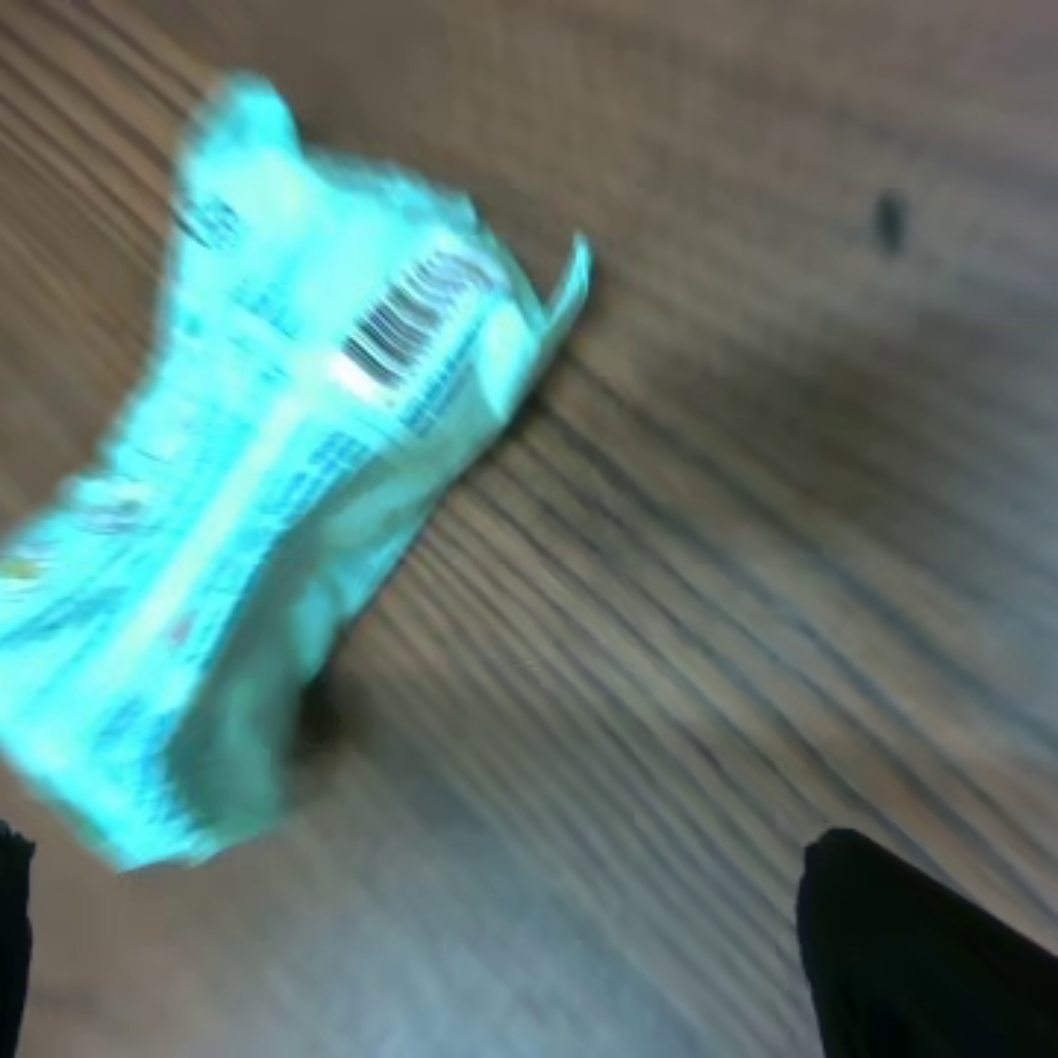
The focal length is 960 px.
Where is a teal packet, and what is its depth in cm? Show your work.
Position in the image: (124, 648)
Edges: (59, 802), (407, 175)
Span in pixels = √((407 − 59)² + (802 − 175)²) = 717 px
Physical span ≈ 11.2 cm
Distance = focal length × physical span ÷ span in pixels = 960 × 11.2 ÷ 717 = 15.0 cm
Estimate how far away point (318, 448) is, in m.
0.138
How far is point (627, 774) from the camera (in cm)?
14.8
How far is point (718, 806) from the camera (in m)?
0.143
